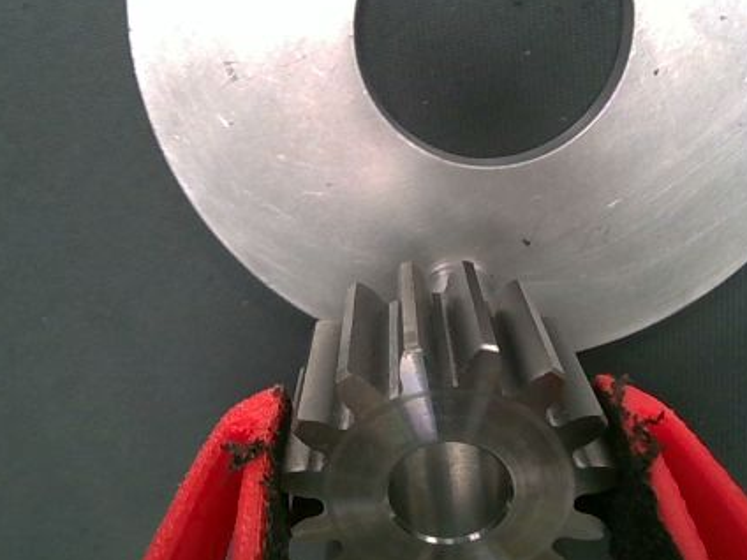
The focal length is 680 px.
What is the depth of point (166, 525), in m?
0.07
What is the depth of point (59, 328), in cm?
15.9
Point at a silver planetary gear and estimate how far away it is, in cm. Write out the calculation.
Location: (448, 444)
Endpoints: (295, 411), (611, 464)
Apparent size = sqrt((611 - 295)**2 + (464 - 411)**2) = 320 px
Physical size ~ 3.9 cm
Distance = focal length * physical size / apparent size = 680 * 3.9 / 320 = 8.3 cm
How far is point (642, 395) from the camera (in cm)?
8.5
